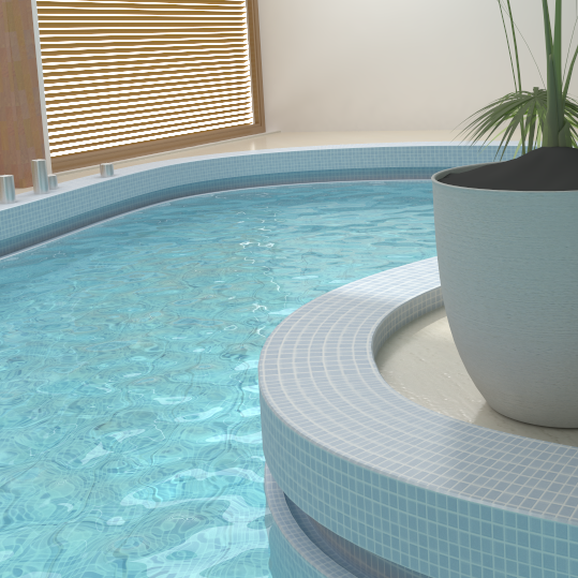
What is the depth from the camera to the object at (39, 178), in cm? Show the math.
Edge pixels: (37, 158), (41, 193)
Physical span parallel to the image plane ≈ 26.6 cm
Span in pixels = √((41 − 37)² + (193 − 158)²) = 35 px
Focal length ≈ 950 px
Depth = focal length × physical span ÷ span in pixels = 950 × 26.6 ÷ 35 = 722.0 cm
